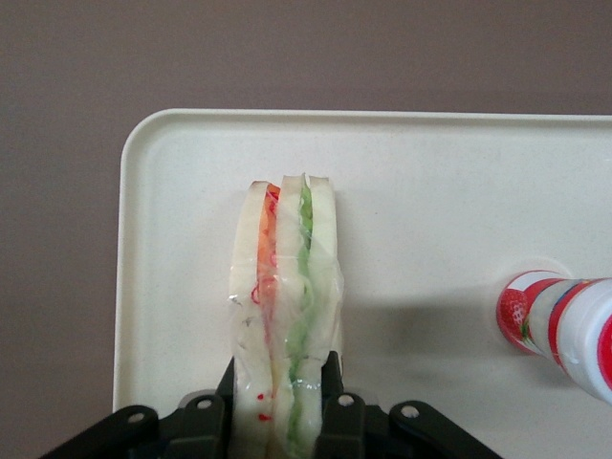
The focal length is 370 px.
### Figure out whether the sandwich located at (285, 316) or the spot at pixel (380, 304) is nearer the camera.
the sandwich located at (285, 316)

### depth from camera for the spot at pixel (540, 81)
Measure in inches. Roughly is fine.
9 inches

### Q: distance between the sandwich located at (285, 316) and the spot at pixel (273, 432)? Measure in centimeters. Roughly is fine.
4 centimeters

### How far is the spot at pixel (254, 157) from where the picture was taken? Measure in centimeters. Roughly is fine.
23 centimeters

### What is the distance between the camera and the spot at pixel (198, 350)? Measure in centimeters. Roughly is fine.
23 centimeters

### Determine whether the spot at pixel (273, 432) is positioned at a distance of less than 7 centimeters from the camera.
nope

